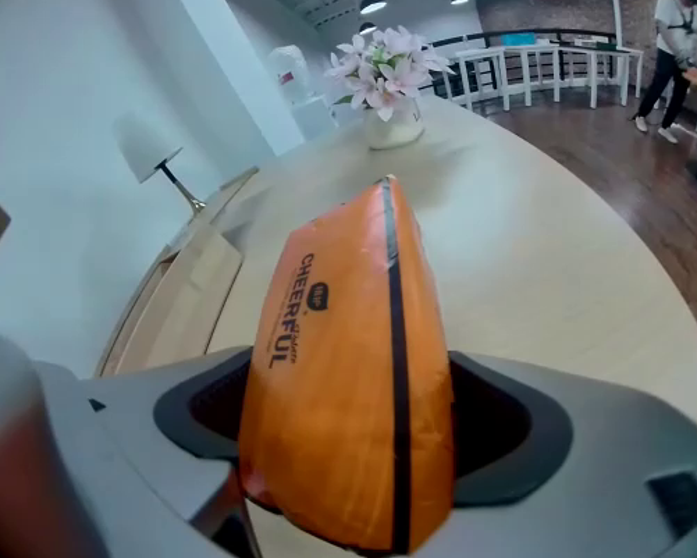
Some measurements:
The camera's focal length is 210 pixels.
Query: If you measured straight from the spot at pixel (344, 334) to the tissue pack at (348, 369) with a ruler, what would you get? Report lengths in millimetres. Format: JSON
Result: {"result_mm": 16}
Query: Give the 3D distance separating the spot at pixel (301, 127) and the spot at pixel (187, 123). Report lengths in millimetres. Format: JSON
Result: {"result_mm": 842}
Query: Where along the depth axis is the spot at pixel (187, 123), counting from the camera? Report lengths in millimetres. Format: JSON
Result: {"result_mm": 714}
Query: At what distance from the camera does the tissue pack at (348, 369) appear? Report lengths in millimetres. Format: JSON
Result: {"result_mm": 89}
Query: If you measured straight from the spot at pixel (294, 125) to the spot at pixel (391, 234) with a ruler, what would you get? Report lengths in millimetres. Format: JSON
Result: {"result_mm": 1588}
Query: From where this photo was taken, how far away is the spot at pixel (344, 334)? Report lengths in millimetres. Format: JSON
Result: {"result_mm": 99}
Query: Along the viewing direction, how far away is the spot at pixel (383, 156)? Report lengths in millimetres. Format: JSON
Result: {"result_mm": 318}
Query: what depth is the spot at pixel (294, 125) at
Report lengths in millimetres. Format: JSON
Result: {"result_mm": 1230}
